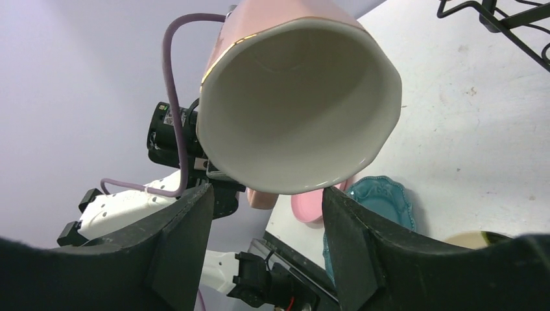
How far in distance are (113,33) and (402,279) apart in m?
0.89

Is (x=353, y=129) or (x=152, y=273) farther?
(x=353, y=129)

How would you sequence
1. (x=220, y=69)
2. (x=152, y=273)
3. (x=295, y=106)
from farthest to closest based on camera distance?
(x=295, y=106) → (x=220, y=69) → (x=152, y=273)

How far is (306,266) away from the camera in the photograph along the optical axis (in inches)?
23.84

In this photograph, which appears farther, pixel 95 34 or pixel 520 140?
pixel 95 34

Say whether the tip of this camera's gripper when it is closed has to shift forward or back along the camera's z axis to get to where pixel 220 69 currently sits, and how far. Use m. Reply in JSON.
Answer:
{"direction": "back", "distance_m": 0.052}

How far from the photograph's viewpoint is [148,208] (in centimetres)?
38.1

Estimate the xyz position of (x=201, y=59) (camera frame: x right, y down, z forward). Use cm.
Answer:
(-21.2, -28.4, 83.3)

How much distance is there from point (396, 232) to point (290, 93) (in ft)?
0.33

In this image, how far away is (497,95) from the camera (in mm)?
385

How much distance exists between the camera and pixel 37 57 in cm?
68.2

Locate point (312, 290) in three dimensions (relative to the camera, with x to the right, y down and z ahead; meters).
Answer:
(0.078, 0.265, 0.548)

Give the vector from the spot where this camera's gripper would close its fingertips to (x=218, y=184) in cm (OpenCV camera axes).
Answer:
(-6.1, 1.7, 18.1)

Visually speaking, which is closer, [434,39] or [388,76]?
[388,76]

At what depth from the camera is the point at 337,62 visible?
141mm

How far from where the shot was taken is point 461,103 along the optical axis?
0.43 m

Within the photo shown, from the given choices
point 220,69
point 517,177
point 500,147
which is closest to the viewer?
point 220,69

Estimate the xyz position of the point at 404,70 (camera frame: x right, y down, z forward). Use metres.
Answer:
(0.271, -0.174, 0.577)

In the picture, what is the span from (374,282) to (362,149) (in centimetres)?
6.9

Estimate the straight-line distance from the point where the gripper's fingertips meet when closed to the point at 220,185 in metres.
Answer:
0.19

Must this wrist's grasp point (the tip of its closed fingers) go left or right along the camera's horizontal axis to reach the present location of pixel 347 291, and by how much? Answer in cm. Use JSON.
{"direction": "right", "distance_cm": 3.0}

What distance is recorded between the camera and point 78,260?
4.5cm

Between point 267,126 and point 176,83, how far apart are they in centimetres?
73.4

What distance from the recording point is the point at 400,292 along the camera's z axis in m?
0.06

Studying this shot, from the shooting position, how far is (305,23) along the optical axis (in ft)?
0.30

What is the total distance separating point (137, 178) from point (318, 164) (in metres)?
0.74

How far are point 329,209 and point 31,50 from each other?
2.848 feet
